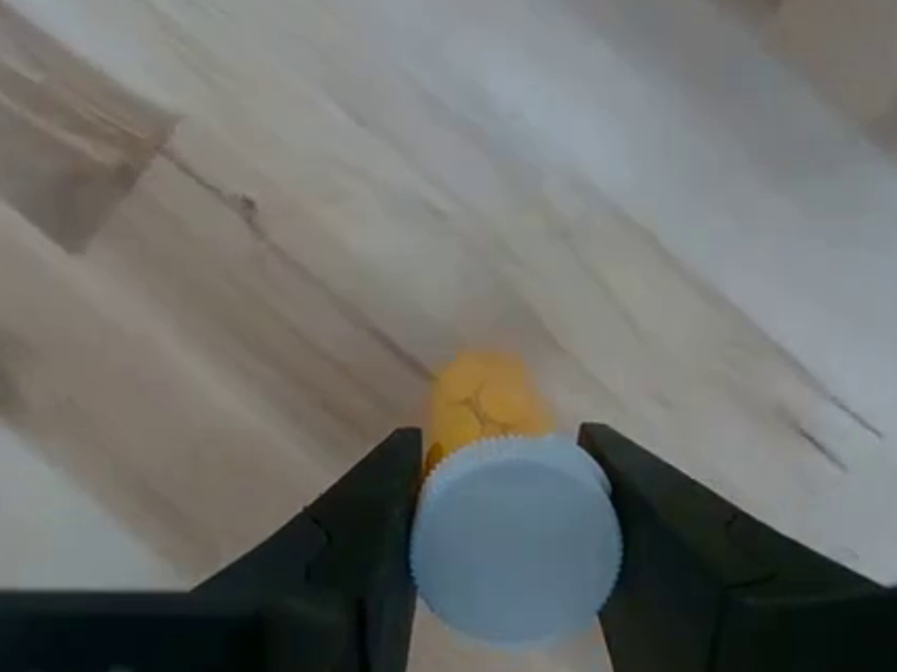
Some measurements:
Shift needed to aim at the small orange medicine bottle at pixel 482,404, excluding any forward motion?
Left 2 millimetres, up 5 millimetres.
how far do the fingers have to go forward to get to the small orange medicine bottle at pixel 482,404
Approx. 8 millimetres.
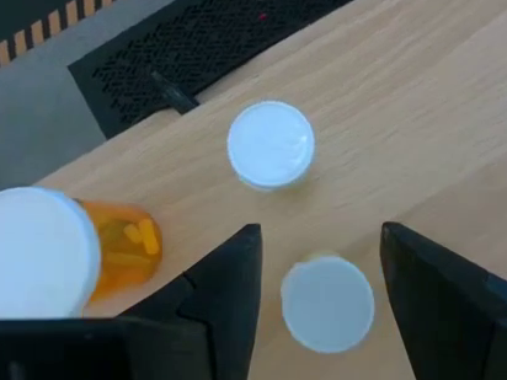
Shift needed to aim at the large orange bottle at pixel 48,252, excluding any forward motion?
Left 79 millimetres, down 6 millimetres.
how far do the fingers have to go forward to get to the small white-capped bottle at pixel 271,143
Approx. 18 millimetres.
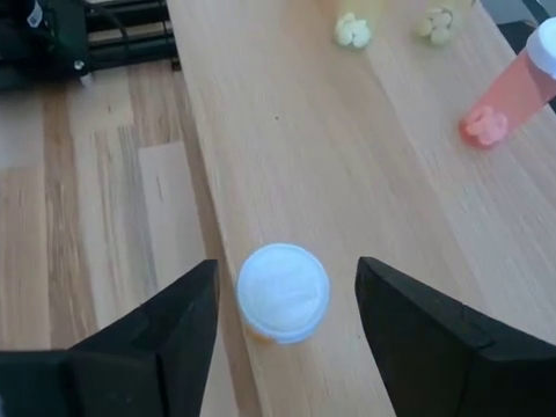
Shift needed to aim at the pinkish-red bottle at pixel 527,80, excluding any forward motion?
Right 104 millimetres, up 52 millimetres.
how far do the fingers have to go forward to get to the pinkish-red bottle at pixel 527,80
Approx. 70 millimetres.
